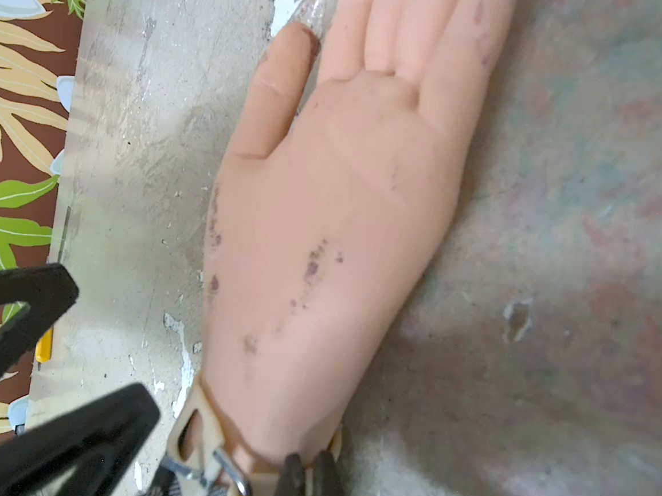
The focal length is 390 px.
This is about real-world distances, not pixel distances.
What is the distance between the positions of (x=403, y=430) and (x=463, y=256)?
0.052 meters

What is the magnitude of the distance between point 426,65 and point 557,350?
0.234 feet

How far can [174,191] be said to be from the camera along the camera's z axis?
10.25 inches

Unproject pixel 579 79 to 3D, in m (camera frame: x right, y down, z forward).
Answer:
(0.059, -0.038, 0.099)

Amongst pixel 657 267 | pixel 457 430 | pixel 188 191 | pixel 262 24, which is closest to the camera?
pixel 657 267

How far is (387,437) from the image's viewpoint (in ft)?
0.398

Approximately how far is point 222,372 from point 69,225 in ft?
1.653

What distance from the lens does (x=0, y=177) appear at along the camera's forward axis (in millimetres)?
567

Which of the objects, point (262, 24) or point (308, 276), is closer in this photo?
point (308, 276)

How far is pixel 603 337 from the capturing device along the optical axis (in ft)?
0.290

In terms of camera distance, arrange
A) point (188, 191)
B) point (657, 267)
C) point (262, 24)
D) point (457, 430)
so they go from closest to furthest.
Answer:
point (657, 267) < point (457, 430) < point (262, 24) < point (188, 191)

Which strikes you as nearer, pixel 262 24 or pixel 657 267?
pixel 657 267

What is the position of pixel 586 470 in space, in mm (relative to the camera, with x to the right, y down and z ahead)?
(55, 45, 87)

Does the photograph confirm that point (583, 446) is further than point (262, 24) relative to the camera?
No

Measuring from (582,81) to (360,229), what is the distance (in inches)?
2.48

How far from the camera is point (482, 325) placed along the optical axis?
10.6 centimetres

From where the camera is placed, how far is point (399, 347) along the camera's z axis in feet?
0.403

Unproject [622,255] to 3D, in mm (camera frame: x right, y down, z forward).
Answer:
(62, 2, 88)

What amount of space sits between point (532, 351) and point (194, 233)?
7.55 inches

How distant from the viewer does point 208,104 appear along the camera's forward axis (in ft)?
0.784

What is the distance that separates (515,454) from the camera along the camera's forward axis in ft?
0.317

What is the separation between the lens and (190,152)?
24.9 cm

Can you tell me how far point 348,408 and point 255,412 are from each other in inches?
1.83
